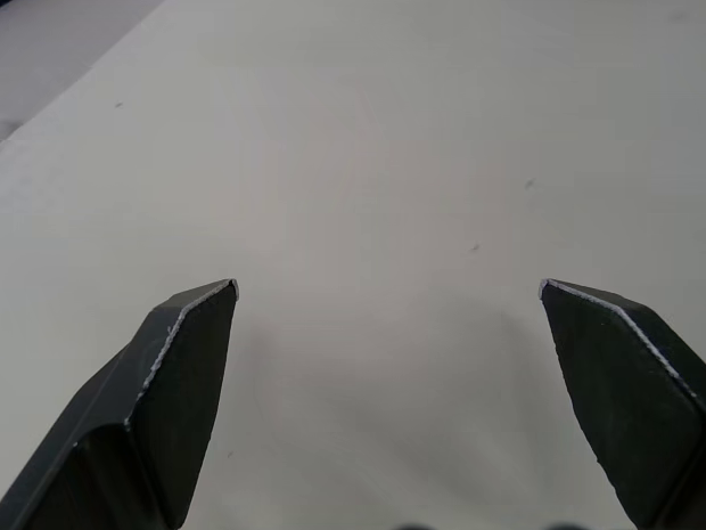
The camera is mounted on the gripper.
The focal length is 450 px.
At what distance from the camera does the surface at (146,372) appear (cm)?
Its depth is about 6.3 cm.
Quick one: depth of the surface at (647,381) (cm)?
About 6.6 cm.
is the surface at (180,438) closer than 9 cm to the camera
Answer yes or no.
yes
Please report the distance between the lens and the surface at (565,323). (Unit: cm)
About 9.0 cm.
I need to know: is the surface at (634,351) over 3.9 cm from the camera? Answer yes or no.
yes
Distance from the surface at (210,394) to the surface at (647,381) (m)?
Somewhere around 0.072 m.
